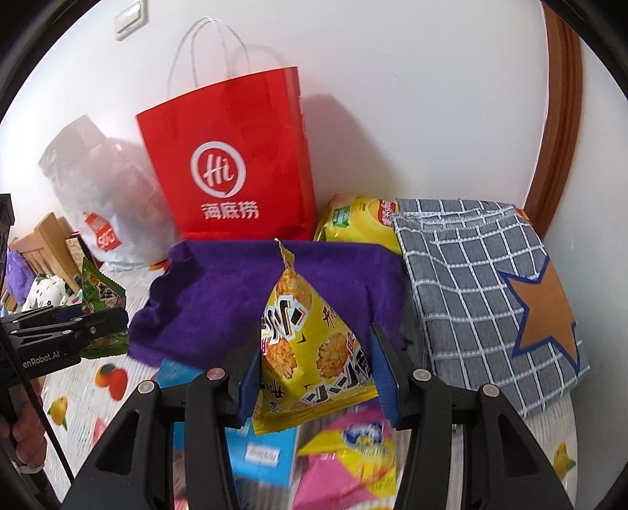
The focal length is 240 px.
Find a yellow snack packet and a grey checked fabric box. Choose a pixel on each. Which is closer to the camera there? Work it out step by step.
Yellow snack packet: at (309, 353), depth ≈ 9.0 cm
Grey checked fabric box: at (490, 290), depth ≈ 26.5 cm
Compare the depths: 9.0 < 26.5
Closer: yellow snack packet
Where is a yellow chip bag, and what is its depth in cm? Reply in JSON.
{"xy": [361, 223], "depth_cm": 35.4}
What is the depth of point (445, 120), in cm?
30.4
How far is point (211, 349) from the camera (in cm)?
26.4
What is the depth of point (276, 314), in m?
0.096
